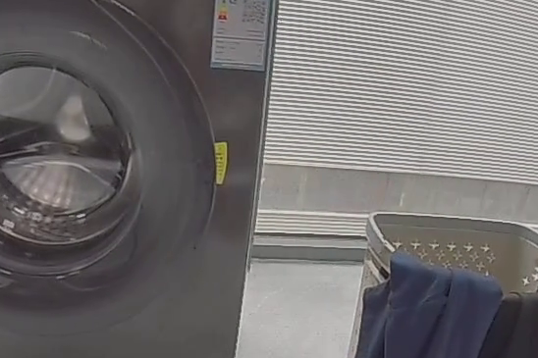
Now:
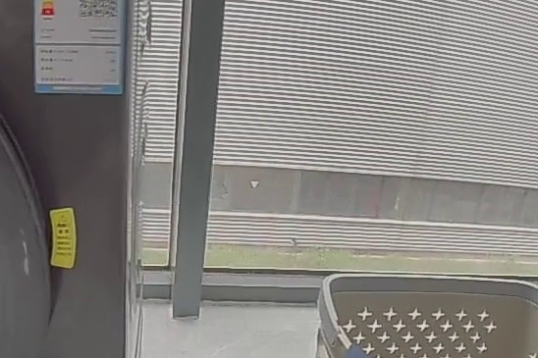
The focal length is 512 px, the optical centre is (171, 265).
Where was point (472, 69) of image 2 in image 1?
[475, 64]
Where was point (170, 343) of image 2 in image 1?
hidden
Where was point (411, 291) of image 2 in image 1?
[433, 227]
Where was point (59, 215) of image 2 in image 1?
[219, 146]
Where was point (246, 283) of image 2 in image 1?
[288, 244]
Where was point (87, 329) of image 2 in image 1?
[225, 229]
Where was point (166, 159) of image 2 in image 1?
hidden
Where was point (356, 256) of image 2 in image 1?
hidden
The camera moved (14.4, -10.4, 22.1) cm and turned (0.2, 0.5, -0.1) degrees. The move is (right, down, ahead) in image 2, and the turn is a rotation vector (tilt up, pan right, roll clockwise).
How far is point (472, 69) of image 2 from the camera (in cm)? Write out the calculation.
Same point in image 1: (475, 64)
Lens distortion: too large to triangulate
Depth by eye ≈ 111.1 cm
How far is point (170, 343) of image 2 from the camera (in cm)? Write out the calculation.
Same point in image 1: hidden, so can't triangulate
Depth by eye ≈ 111.3 cm
